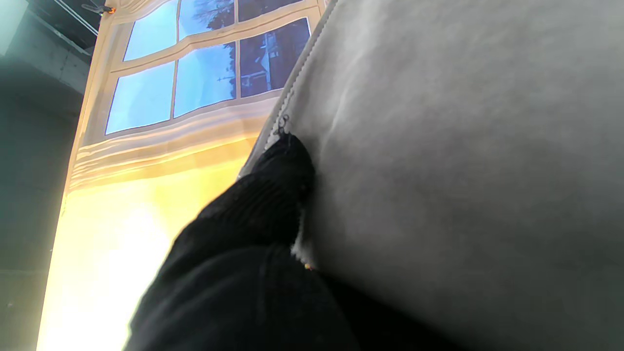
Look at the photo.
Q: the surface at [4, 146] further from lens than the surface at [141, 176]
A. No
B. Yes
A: B
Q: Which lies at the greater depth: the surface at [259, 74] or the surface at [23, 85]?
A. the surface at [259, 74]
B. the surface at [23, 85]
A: B
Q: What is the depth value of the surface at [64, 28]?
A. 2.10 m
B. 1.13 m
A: A
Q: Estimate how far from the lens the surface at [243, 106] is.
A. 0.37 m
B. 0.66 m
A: B
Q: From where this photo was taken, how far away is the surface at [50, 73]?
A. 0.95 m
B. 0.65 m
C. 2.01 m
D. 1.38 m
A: C
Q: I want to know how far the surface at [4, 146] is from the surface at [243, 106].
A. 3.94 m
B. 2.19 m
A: B
